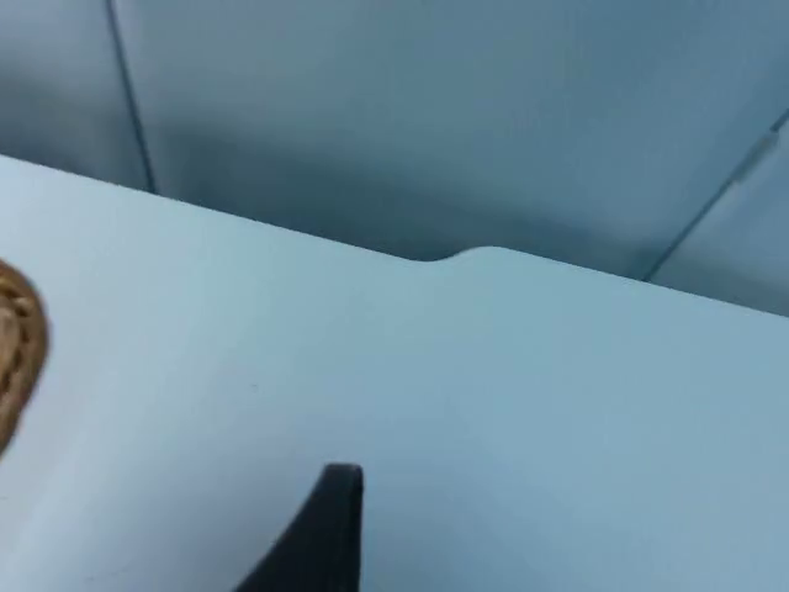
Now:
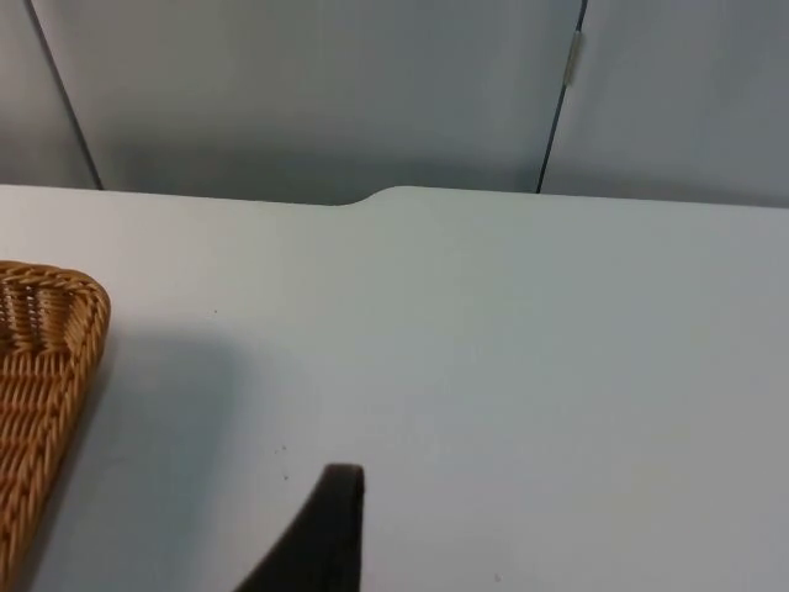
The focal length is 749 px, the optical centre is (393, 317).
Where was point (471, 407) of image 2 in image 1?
[538, 569]
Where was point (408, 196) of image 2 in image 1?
[502, 261]
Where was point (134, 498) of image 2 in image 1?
out of view
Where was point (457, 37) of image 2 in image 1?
[612, 109]
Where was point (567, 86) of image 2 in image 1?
[730, 184]
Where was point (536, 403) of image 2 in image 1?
[615, 578]
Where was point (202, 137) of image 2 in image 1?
[273, 146]
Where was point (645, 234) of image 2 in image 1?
[774, 364]
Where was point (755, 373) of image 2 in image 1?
out of view
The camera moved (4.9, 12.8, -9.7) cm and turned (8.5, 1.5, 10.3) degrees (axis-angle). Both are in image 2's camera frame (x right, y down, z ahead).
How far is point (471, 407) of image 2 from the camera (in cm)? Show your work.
In image 1: (538, 569)
Lens distortion: small
With the camera's turn undone = (538, 569) rotated by (-8.5, -1.5, -10.3) degrees = (581, 667)
Shift in y = 667 - 407 = 260 px
Pixels from centre = 667 - 317 = 350 px
Depth = (focal length * move down - pixels from centre * move ahead) / shift = (749 * 12.8 - 350 * (-9.7)) / 260 = (9587.2 - (-3395)) / 260 = 12982.2 / 260 = 49.9 cm
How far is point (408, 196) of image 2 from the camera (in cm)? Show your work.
In image 1: (502, 261)
Lens distortion: small
With the camera's turn undone = (502, 261) rotated by (-8.5, -1.5, -10.3) degrees = (480, 355)
Shift in y = 355 - 196 = 159 px
Pixels from centre = 355 - 317 = 38 px
Depth = (focal length * move down - pixels from centre * move ahead) / shift = (749 * 12.8 - 38 * (-9.7)) / 159 = (9587.2 - (-368.6)) / 159 = 9955.8 / 159 = 62.6 cm
